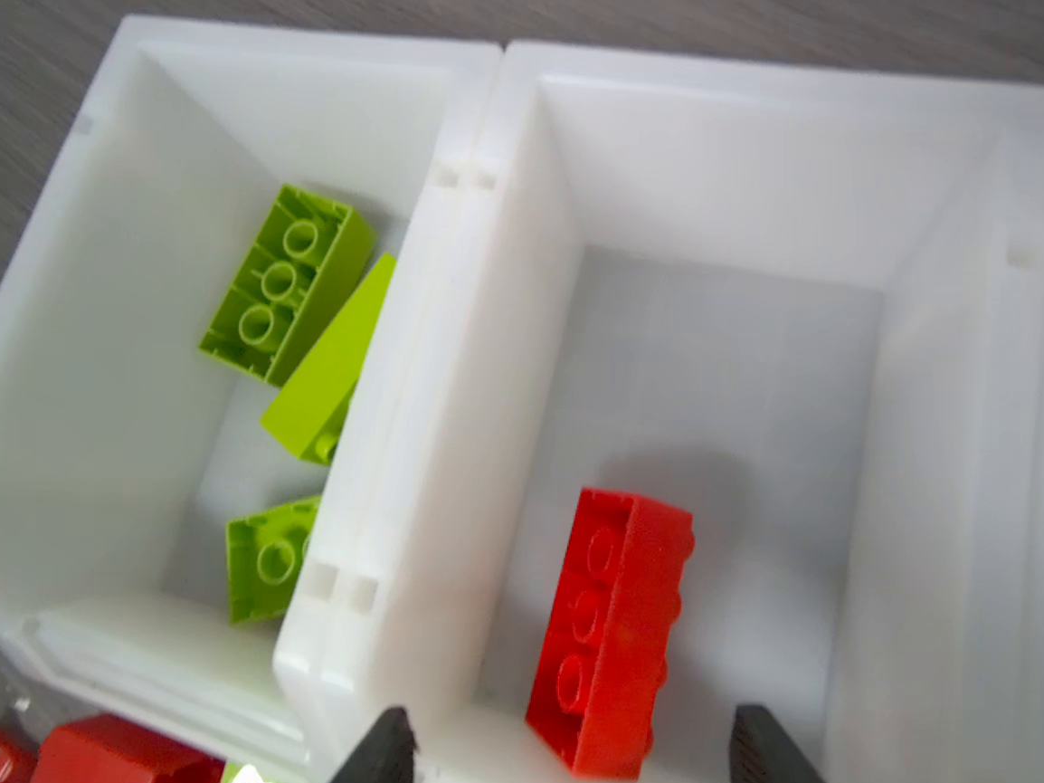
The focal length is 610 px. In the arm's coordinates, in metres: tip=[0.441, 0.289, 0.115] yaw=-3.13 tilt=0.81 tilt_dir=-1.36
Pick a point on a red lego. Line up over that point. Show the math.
Red lego: pixel (612, 630)
Spot straight below the gripper: (619, 688)
Gap right in the picture ~ -0.002 m
Gap up in the picture ~ 0.012 m
Picture right, in the arm's axes = (cos(yaw), sin(yaw)) = (cos(-3.13), sin(-3.13)) = (-1.000, -0.012)
Picture up, in the arm's axes = (-sin(yaw), cos(yaw)) = (0.012, -1.000)
Move = gap right * picture right + gap up * picture up = -0.002 * (-1.000, -0.012) + 0.012 * (0.012, -1.000) = (0.002, -0.012) m
New position = tip + move = (0.441, 0.289) + (0.002, -0.012) = (0.443, 0.277) m
Distance to move = sqrt(0.002**2 + (-0.012)**2) = 0.012 m
Lined up already (within 0.02 m)? 0.012 < 0.02, so yes
